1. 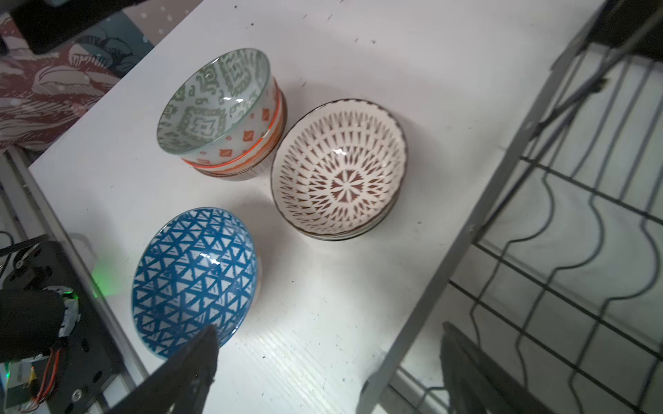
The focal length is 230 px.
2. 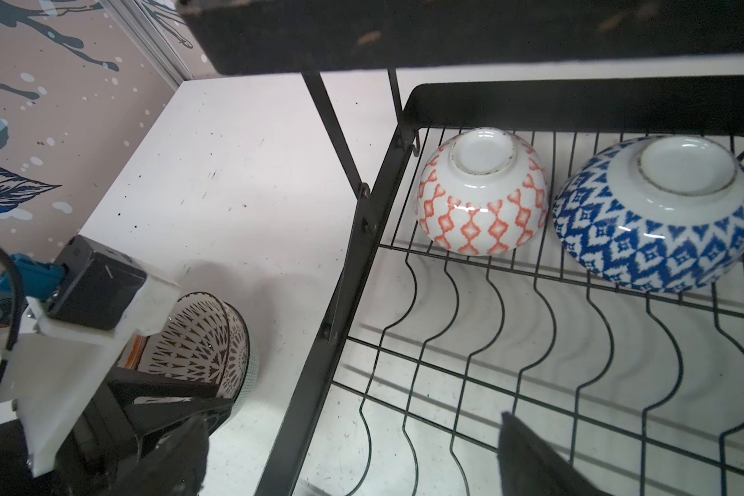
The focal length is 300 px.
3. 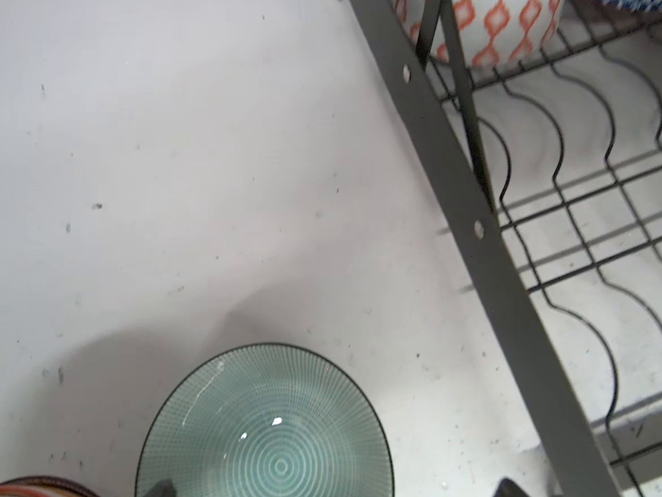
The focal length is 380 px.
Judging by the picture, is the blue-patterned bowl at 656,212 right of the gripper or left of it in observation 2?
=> right
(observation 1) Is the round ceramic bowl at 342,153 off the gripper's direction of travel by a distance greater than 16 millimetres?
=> Yep
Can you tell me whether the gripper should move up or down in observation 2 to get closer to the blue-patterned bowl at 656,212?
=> up
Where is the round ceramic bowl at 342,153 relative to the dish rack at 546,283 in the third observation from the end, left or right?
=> left
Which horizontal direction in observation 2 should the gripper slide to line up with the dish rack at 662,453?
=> right
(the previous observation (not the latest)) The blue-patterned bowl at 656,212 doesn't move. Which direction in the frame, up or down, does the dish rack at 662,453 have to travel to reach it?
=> up
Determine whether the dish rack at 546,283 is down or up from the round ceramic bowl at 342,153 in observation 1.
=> down
